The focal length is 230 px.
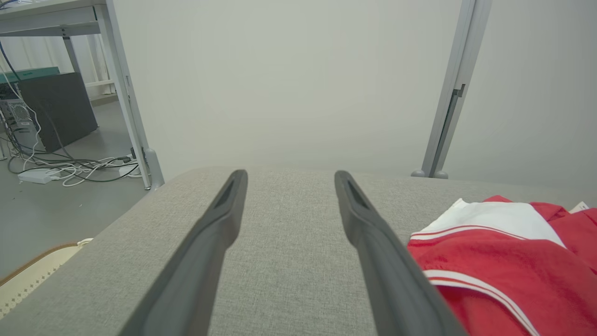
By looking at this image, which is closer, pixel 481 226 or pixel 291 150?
pixel 481 226

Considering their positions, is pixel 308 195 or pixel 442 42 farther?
pixel 442 42

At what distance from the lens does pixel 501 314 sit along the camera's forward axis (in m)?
0.152

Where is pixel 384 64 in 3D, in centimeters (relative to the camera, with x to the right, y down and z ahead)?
(22.5, -25.8, 59.7)

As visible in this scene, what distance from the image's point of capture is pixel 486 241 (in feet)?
0.654

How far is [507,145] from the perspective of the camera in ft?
2.078

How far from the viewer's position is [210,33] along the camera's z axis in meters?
0.638

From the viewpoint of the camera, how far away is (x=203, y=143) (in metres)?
0.803

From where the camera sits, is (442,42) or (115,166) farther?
(115,166)

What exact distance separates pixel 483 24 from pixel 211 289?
0.754 metres

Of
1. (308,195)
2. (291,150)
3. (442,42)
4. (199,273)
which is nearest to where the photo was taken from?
(199,273)

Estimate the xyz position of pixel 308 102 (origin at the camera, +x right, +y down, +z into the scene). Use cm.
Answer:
(2.9, -17.6, 67.4)

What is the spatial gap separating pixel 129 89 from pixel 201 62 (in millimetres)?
304

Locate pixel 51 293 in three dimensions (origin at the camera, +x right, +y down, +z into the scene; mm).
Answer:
(-255, 135, 216)

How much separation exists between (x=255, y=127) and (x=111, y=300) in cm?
58.6

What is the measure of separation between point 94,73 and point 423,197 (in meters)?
3.747

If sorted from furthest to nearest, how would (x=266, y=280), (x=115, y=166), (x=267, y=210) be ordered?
(x=115, y=166) → (x=267, y=210) → (x=266, y=280)

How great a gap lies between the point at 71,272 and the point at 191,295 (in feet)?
1.008

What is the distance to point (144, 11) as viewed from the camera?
2.104ft

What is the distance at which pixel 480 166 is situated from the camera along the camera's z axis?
67.3 cm

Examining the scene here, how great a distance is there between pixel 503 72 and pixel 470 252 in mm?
601

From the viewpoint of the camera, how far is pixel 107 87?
110.97 inches

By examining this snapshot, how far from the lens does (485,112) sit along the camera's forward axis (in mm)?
608
